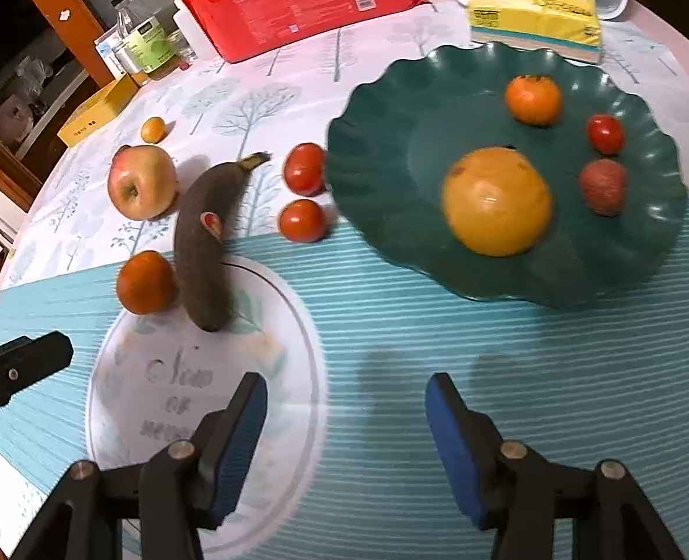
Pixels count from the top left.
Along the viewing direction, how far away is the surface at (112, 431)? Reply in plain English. From where the picture was taken, the surface at (112, 431) is about 7.9 in away.
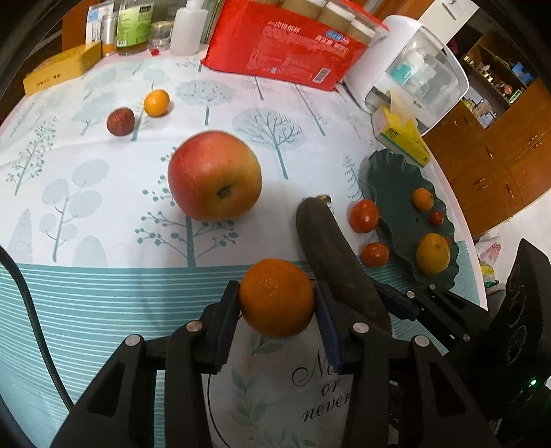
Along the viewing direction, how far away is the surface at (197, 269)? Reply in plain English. From where the picture was taken, the surface at (197, 269) is about 5.9 in away.
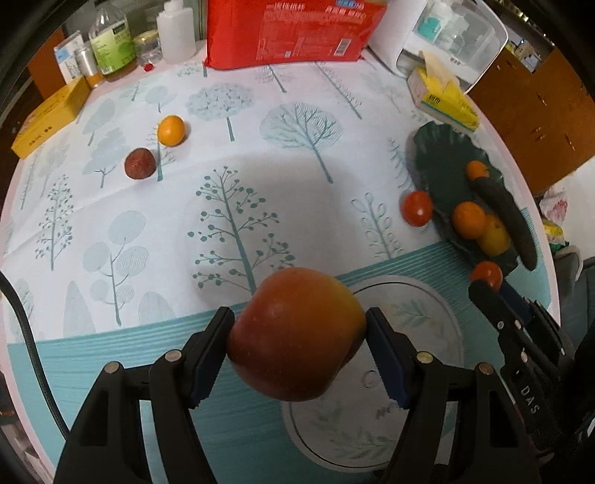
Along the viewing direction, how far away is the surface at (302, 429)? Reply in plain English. From where the picture was taken, the surface at (302, 429) is about 6.0 in away.
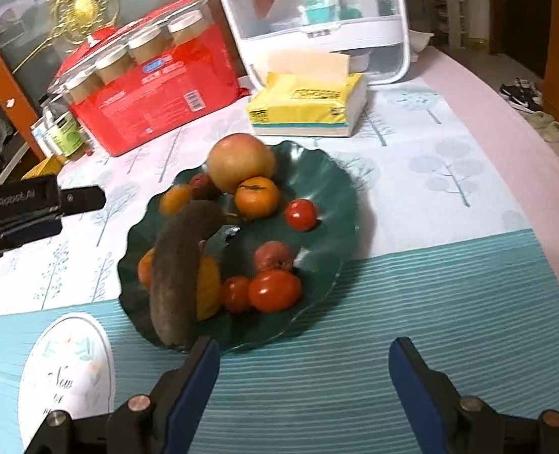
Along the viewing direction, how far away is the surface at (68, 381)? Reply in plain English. From where the picture was taken, the surface at (68, 381) is about 9.7 in away.
